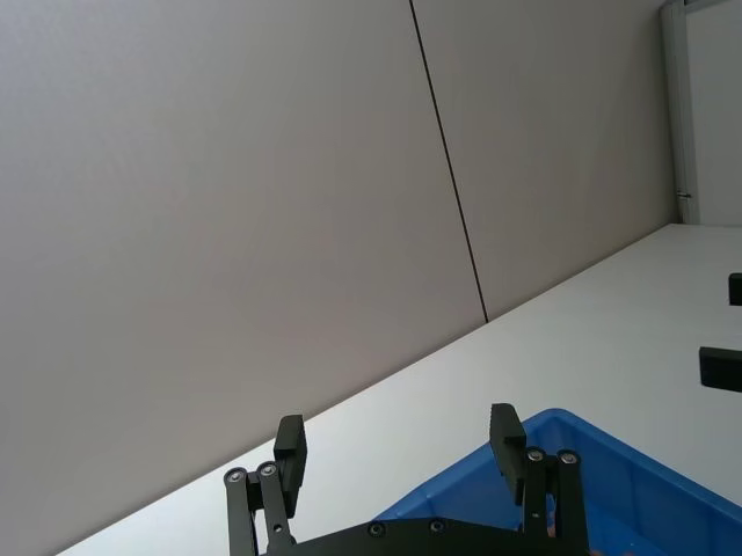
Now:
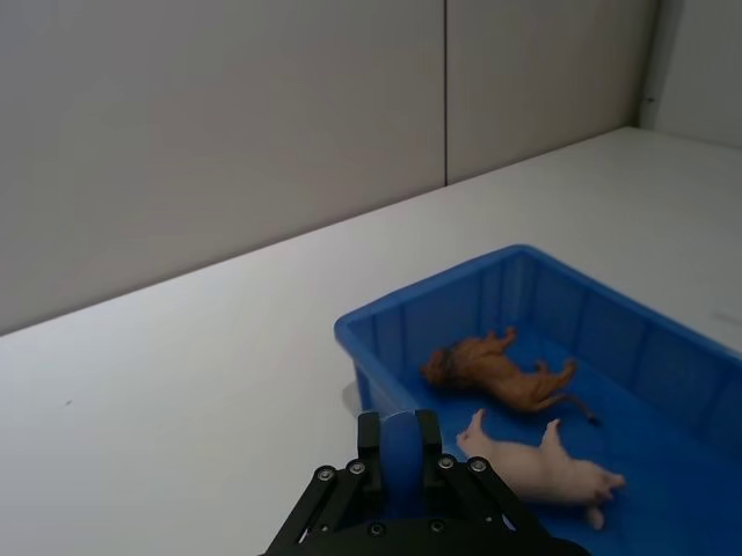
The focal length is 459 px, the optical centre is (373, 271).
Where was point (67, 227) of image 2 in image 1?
[128, 432]
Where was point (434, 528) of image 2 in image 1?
on the gripper
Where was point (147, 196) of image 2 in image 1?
[196, 390]
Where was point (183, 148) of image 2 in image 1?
[225, 342]
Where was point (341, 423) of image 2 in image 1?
out of view
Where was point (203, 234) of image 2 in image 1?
[251, 415]
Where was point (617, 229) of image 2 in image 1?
[675, 352]
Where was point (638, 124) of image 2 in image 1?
[681, 219]
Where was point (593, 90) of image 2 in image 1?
[621, 199]
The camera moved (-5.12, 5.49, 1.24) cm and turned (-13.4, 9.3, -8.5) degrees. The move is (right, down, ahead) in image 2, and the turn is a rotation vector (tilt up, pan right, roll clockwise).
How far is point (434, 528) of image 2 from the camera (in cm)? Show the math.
Same point in image 1: it moves with the camera, so can't triangulate
Depth ≈ 12.2 cm
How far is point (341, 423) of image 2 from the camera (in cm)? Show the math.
Same point in image 1: out of view, so can't triangulate
Depth ≈ 31.9 cm
